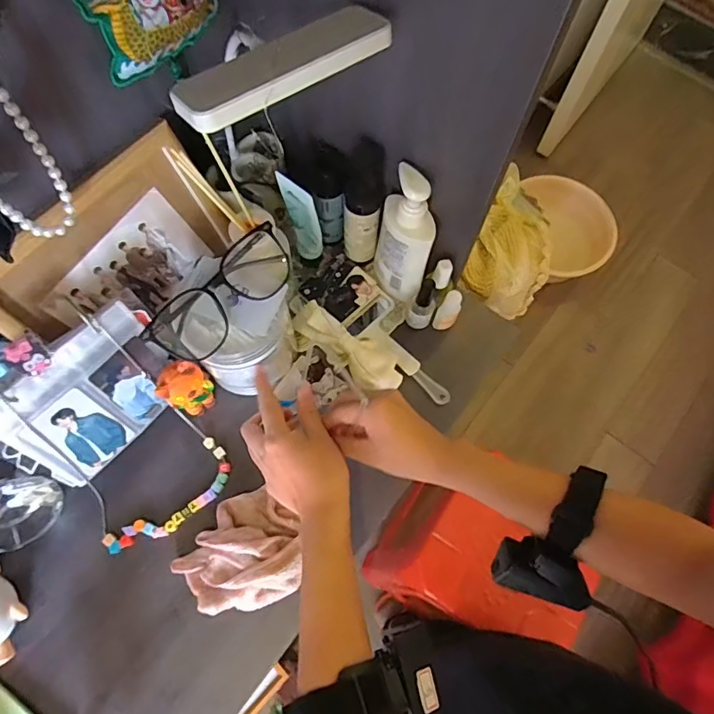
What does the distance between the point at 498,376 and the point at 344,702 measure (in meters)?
1.215

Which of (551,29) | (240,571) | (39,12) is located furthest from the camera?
(240,571)

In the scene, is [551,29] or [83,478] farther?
[83,478]

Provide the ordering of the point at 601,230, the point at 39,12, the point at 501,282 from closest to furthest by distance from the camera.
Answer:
the point at 39,12 < the point at 501,282 < the point at 601,230

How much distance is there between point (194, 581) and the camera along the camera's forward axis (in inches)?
17.41

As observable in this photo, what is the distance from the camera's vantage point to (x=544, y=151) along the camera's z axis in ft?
5.216

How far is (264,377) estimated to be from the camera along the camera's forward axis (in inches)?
17.04

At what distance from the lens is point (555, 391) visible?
53.98 inches

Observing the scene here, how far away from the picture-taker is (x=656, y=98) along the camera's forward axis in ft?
4.278

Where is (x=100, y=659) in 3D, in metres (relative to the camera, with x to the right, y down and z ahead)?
(-0.224, 0.264, 0.429)

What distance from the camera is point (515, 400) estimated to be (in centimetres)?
142.5

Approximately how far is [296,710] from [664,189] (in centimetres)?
158.6

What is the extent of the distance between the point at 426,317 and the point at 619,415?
104.9 centimetres

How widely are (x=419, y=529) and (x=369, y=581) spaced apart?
0.193m

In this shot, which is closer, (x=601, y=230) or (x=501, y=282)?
(x=501, y=282)

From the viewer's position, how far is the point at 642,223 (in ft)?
4.892

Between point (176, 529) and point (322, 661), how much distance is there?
0.722 ft

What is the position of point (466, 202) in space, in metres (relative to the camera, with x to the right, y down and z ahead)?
(0.099, -0.138, 0.442)

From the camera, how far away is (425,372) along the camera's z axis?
528 mm

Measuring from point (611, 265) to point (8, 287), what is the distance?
1.472 m

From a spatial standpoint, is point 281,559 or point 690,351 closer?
point 281,559

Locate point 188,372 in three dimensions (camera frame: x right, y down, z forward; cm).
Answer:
(-14.9, 1.3, 43.6)

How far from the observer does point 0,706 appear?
40.7cm
